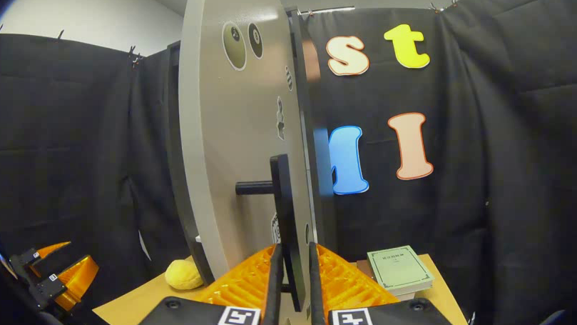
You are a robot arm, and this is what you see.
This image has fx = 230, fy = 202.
Depth-wise, of point (241,315) and point (206,148), the nearer is point (241,315).
The camera sees point (121,106) at a depth of 92.1 centimetres.
Between point (235,153) and point (123,83), the one closer to the camera is point (235,153).
Measured from the camera, point (444,191) is 74.9 centimetres away.
Looking through the camera, point (433,193) is about 77.9 centimetres away.
